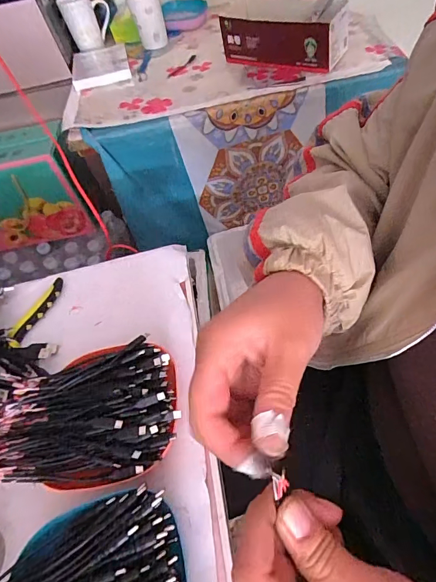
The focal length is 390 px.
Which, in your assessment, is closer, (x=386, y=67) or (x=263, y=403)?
(x=263, y=403)

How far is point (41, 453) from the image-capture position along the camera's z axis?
1.267 feet

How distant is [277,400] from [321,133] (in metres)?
0.281

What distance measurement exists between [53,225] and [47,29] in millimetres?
431

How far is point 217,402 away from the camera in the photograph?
211 mm

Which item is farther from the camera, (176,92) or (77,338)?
(176,92)

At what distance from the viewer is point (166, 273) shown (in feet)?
1.737

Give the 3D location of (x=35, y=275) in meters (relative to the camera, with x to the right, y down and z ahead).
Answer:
(-0.430, -0.046, 1.017)

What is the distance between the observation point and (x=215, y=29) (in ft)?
3.304

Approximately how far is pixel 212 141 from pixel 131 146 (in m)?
0.158

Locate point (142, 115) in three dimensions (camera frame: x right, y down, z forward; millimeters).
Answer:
(-141, -351, 776)

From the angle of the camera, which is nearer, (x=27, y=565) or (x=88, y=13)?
(x=27, y=565)

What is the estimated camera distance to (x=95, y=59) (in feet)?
3.032

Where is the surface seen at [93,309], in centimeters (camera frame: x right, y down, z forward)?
(-15.4, 2.0, 53.2)

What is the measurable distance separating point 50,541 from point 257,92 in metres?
0.759

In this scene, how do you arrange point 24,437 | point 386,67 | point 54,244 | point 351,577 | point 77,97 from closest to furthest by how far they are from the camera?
point 351,577 < point 24,437 < point 386,67 < point 77,97 < point 54,244

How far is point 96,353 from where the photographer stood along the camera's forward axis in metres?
0.447

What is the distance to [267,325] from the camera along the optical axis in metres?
0.224

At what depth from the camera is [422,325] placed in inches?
9.27

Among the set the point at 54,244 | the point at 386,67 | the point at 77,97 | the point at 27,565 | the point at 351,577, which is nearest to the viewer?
the point at 351,577

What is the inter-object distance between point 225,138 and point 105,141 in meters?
0.232

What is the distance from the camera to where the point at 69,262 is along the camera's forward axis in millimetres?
1003

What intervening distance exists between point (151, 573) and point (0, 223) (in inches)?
36.43
